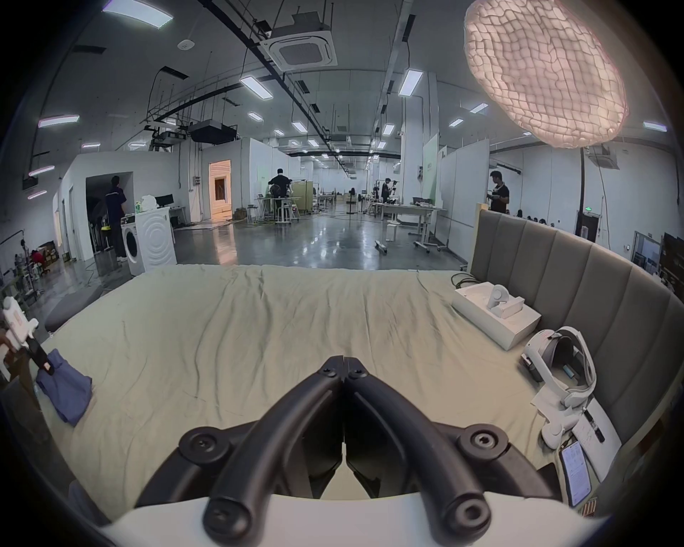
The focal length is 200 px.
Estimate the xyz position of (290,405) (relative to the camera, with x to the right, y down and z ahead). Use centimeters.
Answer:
(-1.9, 4.7, 6.2)

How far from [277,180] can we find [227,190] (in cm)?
240.4

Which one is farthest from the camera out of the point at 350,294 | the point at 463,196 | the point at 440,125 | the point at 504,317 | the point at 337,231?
the point at 440,125

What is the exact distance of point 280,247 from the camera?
3296mm

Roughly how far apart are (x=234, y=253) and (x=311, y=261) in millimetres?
1412

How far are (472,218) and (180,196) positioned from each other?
8419 millimetres

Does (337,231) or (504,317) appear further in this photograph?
(337,231)

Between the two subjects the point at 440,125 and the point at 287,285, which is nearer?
the point at 287,285

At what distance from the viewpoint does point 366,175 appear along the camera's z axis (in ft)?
21.12

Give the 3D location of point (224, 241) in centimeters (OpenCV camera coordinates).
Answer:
(-241.2, -65.8, 372.1)

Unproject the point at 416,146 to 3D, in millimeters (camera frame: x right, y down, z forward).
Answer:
(2137, -3649, 4818)

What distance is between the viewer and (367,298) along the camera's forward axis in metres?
0.73

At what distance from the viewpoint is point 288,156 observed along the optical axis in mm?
6430

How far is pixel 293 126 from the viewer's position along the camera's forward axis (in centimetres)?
624.1

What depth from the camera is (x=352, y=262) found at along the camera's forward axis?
2613mm

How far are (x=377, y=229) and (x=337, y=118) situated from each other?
4.98 m

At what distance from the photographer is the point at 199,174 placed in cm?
578.7

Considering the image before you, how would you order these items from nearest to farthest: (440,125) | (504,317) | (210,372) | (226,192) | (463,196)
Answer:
(210,372) < (504,317) < (463,196) < (440,125) < (226,192)

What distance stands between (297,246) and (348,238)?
1.03 meters

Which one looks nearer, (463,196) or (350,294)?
(350,294)

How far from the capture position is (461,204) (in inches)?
106.49

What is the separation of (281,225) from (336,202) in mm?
2202

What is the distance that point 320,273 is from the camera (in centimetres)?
93.9
